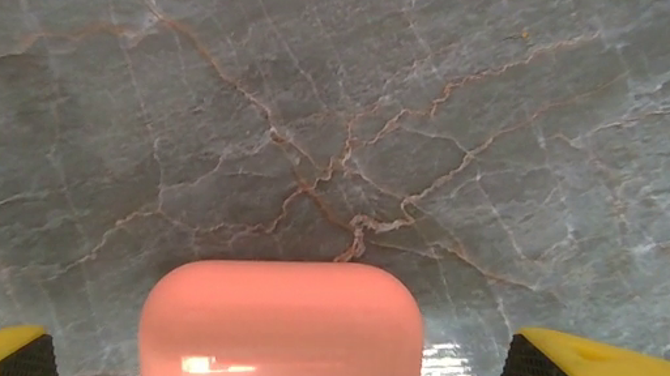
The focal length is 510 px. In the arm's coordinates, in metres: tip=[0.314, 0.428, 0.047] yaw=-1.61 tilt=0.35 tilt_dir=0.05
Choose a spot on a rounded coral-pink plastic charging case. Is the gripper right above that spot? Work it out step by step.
Rounded coral-pink plastic charging case: at (281, 353)
Spot straight below the gripper: (281, 329)
Error right in the picture: about 0.000 m
Error up in the picture: about -0.005 m
Picture right, in the arm's axes = (cos(yaw), sin(yaw)) = (cos(-1.61), sin(-1.61)) = (-0.039, -0.999)
Picture up, in the arm's axes = (-sin(yaw), cos(yaw)) = (0.999, -0.039)
Move = error right * picture right + error up * picture up = 0.000 * (-0.039, -0.999) + (-0.005) * (0.999, -0.039) = (-0.005, 0.000) m
New position = tip + move = (0.314, 0.428) + (-0.005, 0.000) = (0.309, 0.428) m
Distance to move = sqrt((-0.005)^2 + 0.000^2) = 0.005 m
Lined up (within 0.02 m)? 0.005 < 0.02, so yes
